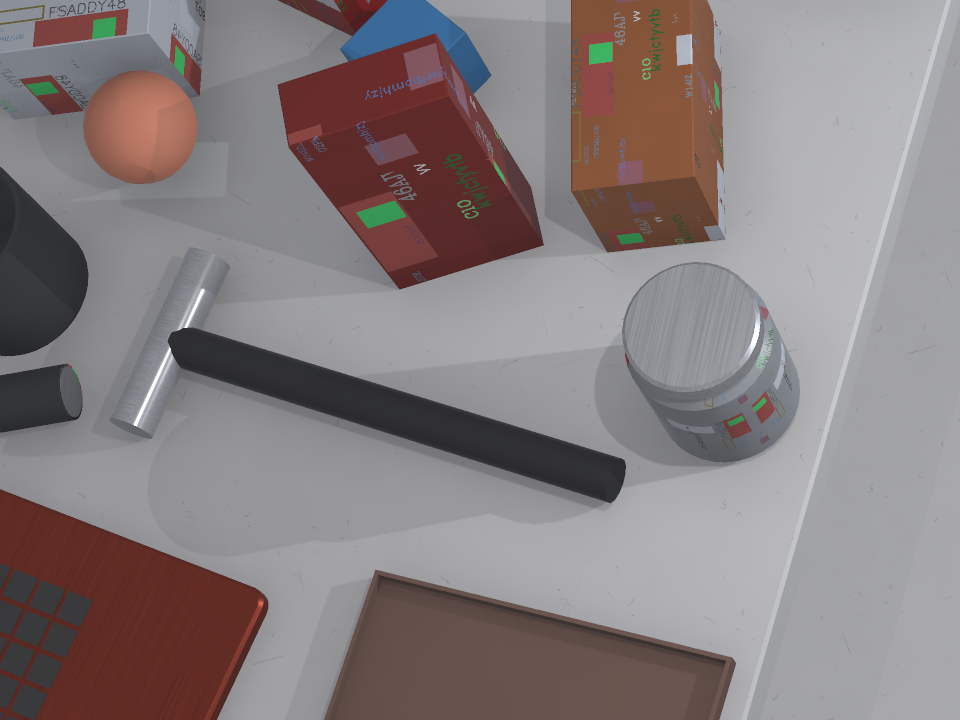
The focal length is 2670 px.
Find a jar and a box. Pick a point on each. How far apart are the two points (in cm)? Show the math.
Jar: at (710, 362), depth ≈ 133.4 cm
Box: at (411, 161), depth ≈ 139.3 cm
Difference in the image plane ≈ 18.4 cm
Depth difference = 139.3 - 133.4 = 5.9 cm
Distance = √(difference in the image plane² + depth difference²) = √(18.4² + 5.9²) = 19.3 cm
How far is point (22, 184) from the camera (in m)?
1.622
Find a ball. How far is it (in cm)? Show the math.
Location: (140, 127)
Edge pixels: (83, 127), (197, 127)
Apparent span = 197 - 83 = 114 px
Actual span ≈ 6.6 cm
Distance from the camera = focal length × actual span / apparent span = 2670 × 6.6 / 114 = 154.6 cm
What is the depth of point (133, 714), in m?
1.453
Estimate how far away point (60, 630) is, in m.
1.484
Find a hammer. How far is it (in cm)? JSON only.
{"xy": [334, 393], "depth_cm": 147.7}
